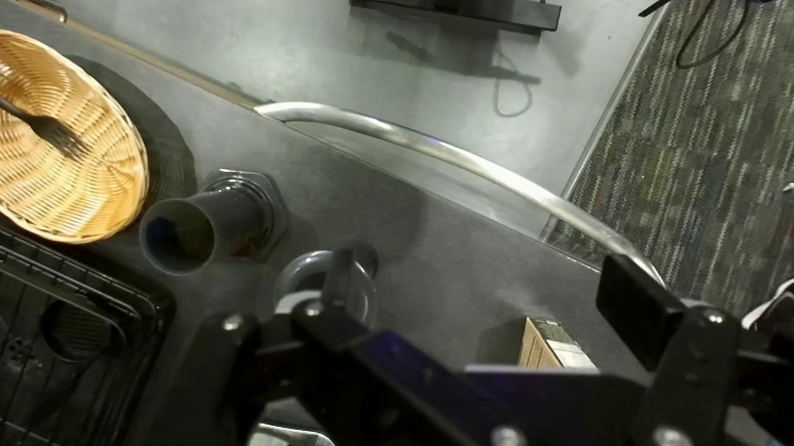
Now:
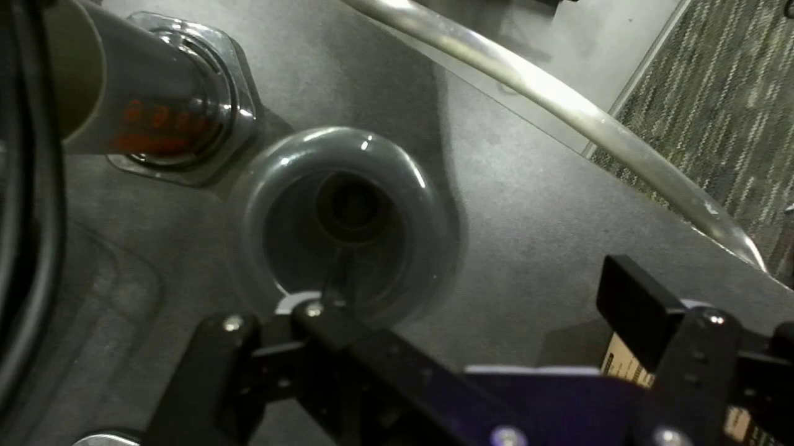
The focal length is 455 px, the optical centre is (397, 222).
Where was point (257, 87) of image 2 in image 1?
[285, 202]
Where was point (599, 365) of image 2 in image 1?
[519, 350]
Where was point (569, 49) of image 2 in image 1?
[555, 71]
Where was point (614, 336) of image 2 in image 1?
[526, 330]
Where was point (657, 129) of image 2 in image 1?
[646, 131]
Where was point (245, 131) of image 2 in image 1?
[281, 228]
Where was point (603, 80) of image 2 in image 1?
[591, 94]
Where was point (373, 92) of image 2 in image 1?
[353, 196]
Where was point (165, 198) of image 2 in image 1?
[239, 271]
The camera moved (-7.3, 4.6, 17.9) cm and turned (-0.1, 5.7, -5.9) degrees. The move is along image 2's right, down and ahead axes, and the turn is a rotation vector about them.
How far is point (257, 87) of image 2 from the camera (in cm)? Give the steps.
In image 1: (285, 202)
Lens distortion: small
Without the rotation = (285, 202) rotated by (0.1, -5.7, 5.9) degrees = (238, 186)
Disparity in y = 186 − 87 = 99 px
Pixels from centre = 186 − 222 = -36 px
Depth = (focal length × move down − pixels from centre × move ahead) ÷ disparity = (455 × 4.6 − (-36) × 17.9) ÷ 99 = (2093 − (-644.4)) ÷ 99 = 2737.4 ÷ 99 = 27.7 cm
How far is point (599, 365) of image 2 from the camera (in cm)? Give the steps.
In image 1: (519, 350)
Lens distortion: small
Without the rotation = (519, 350) rotated by (0.1, -5.7, 5.9) degrees = (458, 356)
Disparity in x = 458 − 599 = -141 px
Pixels from centre = 458 − 397 = 61 px
Depth = (focal length × move right − pixels from centre × move ahead) ÷ disparity = (455 × (-7.3) − 61 × 17.9) ÷ (-141) = (-3321.5 − 1091.9) ÷ (-141) = -4413.4 ÷ (-141) = 31.3 cm
